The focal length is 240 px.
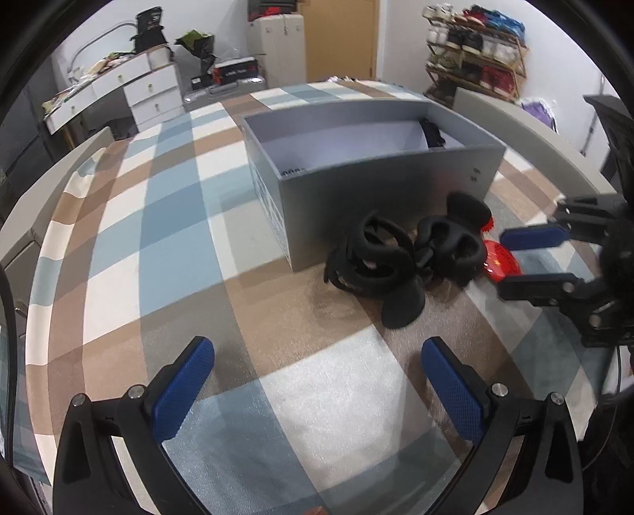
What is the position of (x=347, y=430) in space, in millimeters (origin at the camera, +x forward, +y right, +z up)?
(92, 14, -72)

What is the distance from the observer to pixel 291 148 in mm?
174

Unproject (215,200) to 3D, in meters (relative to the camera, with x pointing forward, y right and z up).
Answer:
(0.184, -0.084, 0.058)

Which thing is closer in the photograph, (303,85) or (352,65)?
(303,85)

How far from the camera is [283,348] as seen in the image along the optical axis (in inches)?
4.55

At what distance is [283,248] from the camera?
144 mm

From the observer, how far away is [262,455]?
0.278ft

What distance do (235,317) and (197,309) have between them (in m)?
0.025

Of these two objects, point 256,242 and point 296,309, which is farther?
point 256,242

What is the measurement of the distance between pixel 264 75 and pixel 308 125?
1.484 meters

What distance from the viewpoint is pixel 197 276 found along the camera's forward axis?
0.141 m

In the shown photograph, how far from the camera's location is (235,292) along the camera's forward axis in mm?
134

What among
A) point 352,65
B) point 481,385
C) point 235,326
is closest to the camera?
point 481,385

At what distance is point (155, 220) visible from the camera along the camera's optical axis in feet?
0.572

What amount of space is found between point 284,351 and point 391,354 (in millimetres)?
53

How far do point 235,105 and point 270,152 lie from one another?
297 mm

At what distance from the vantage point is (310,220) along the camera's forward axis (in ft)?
0.368

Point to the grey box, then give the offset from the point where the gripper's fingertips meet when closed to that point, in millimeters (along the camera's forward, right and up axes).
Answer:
(380, 186), offset (-17, 32, 76)
